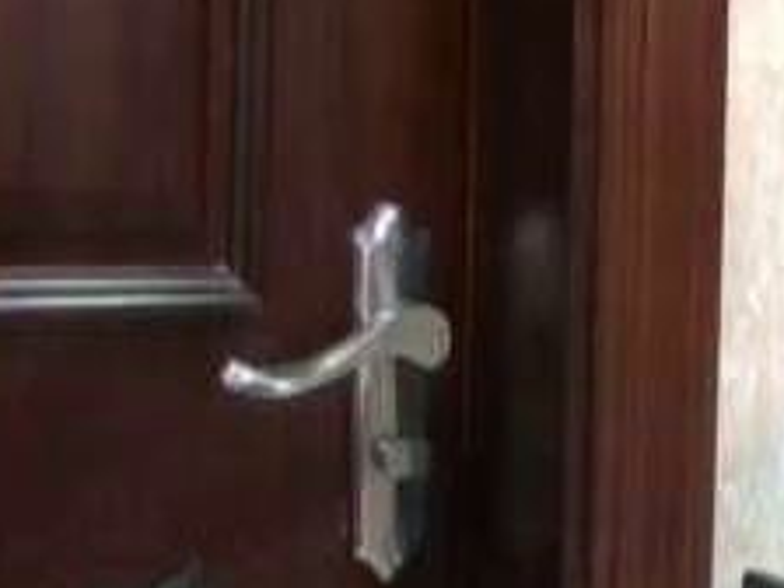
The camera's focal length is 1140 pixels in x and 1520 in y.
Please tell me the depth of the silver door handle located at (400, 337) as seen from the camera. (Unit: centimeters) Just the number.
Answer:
55.2
